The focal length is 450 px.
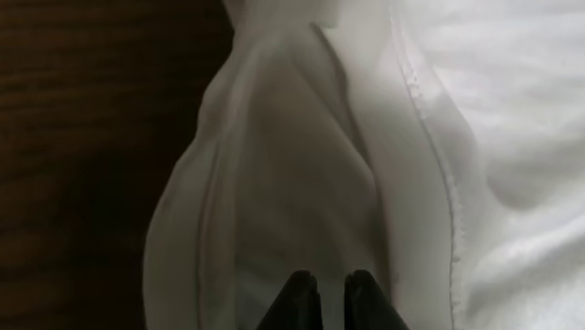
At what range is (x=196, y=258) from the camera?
0.108 metres

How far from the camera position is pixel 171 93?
116mm

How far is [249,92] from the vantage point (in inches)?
4.47

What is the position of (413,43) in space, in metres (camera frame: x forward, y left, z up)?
(0.119, -0.034, 0.034)

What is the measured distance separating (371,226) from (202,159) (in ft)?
0.146

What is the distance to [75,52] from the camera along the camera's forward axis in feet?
0.378

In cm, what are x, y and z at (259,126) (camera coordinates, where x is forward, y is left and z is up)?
(11.3, 0.8, 1.0)

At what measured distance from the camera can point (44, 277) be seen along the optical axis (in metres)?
0.109

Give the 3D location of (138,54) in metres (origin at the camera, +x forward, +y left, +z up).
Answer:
(0.116, 0.039, 0.029)

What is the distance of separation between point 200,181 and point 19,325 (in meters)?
0.050

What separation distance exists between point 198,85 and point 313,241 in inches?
1.95

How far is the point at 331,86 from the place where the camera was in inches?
4.49

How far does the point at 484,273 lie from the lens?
11.2 cm

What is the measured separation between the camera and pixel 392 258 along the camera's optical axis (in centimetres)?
10.9

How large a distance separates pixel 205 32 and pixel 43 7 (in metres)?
0.041

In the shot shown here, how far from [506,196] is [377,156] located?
0.123 ft

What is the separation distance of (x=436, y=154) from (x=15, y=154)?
0.104 m

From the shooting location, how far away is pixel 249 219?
0.112 m
